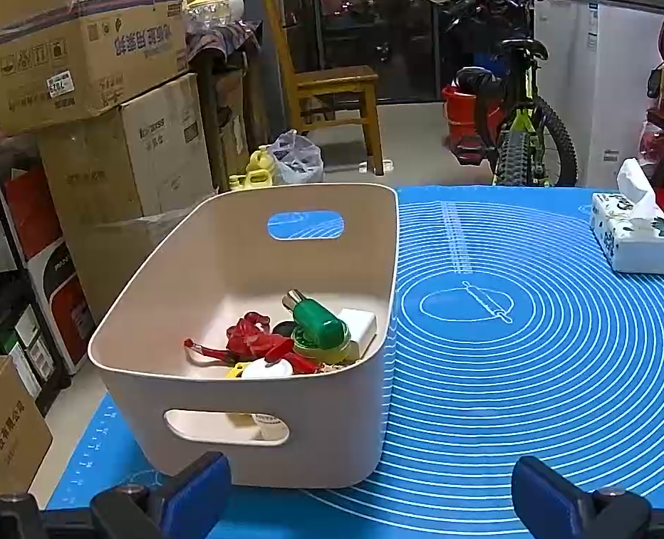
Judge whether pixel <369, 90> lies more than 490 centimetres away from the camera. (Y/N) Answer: N.
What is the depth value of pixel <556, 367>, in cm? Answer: Pixel <556, 367> sits about 44.2 centimetres away.
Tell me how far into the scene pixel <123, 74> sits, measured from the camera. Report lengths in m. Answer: Depth: 1.006 metres.
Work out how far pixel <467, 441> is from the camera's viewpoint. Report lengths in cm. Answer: It's roughly 38.2 centimetres from the lens.
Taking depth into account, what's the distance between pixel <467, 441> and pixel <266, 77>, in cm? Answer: I get 201.8 centimetres.
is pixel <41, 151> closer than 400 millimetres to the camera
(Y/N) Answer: N.
